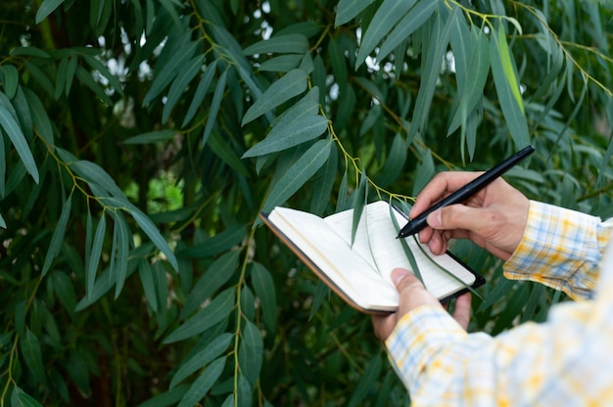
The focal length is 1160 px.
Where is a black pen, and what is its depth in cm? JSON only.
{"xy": [465, 191], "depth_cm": 100.2}
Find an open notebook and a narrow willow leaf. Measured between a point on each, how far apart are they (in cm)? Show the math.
Open notebook: pixel (365, 255), depth ≈ 97.8 cm
Narrow willow leaf: pixel (431, 70), depth ≈ 96.3 cm
Offset across the image ≈ 16.4 cm
Depth offset = 97.8 - 96.3 = 1.5 cm
Distance = sqrt(offset across the image^2 + depth offset^2) = sqrt(16.4^2 + 1.5^2) = 16.5 cm
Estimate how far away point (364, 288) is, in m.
0.894
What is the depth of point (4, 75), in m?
1.157
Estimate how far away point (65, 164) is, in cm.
118.0
